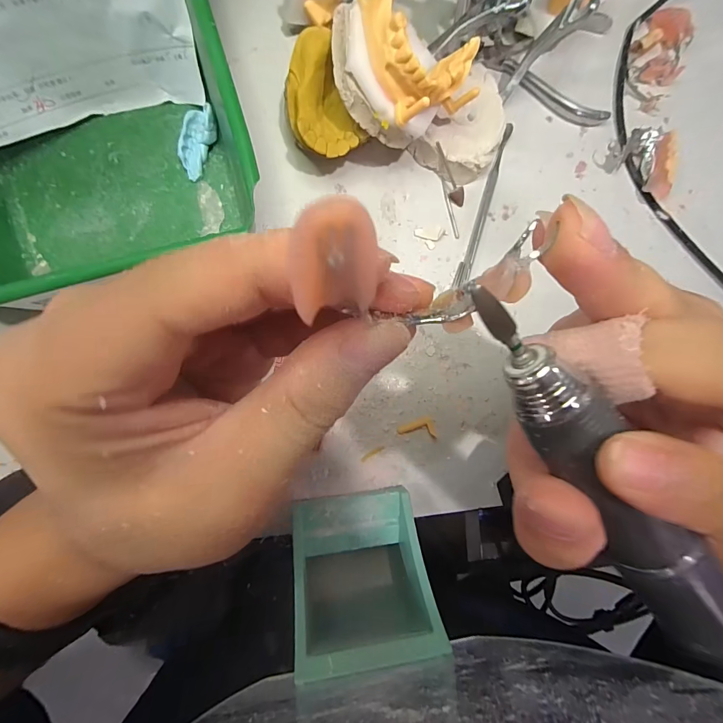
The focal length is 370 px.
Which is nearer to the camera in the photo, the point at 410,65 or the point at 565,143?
the point at 410,65

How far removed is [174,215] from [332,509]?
212 mm

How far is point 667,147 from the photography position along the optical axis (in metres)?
0.276

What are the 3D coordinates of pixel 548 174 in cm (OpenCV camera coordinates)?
(14.0, -14.1, 27.8)

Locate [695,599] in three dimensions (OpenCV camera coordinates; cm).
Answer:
(12.9, 9.2, 14.3)

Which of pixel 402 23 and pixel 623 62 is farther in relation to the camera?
pixel 623 62

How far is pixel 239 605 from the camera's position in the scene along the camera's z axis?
344 millimetres

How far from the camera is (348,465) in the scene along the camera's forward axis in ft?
0.817

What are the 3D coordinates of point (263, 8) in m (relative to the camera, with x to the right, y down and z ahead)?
(-0.067, -0.242, 0.255)

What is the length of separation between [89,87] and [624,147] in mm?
370

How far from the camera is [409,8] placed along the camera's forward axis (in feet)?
0.881

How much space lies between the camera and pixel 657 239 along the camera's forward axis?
0.961 feet

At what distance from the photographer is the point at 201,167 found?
23.5 centimetres

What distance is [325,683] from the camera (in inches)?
6.69

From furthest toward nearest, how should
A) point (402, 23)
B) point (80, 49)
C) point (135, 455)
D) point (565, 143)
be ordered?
point (565, 143) > point (80, 49) > point (402, 23) > point (135, 455)

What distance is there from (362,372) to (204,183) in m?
0.218

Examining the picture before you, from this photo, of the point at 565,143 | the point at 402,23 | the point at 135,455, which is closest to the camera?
the point at 135,455

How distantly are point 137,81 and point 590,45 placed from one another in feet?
1.085

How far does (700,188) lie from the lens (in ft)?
0.982

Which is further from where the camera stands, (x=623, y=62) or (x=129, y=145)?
(x=623, y=62)

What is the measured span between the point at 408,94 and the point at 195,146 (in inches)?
5.22

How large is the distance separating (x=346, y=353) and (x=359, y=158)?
223 mm

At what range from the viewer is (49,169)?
0.739 feet
